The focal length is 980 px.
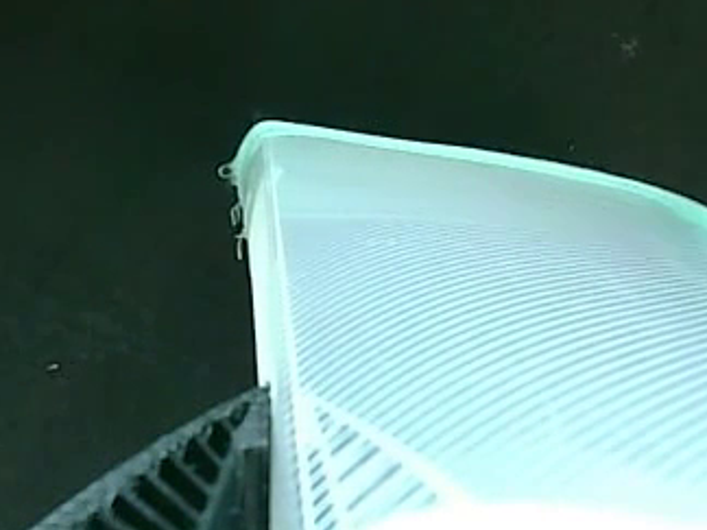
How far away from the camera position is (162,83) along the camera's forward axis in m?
0.310

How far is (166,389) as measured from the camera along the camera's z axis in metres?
0.293

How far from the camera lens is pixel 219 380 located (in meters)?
0.295

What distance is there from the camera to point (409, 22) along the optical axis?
32.0 cm

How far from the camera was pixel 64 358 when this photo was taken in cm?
29.3

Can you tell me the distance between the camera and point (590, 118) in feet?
1.040

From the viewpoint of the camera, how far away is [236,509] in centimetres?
11.5

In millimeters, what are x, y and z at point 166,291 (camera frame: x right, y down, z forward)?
(-56, 8, 299)

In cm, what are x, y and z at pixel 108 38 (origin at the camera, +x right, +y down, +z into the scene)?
(-7.7, -7.1, 31.2)

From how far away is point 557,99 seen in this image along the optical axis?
318 millimetres

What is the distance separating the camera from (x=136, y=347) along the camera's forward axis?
295 millimetres

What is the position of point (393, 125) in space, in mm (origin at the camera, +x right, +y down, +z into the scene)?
(13, -44, 312)

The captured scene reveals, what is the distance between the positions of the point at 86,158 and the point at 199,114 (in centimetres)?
3.7

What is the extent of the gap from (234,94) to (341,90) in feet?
0.111
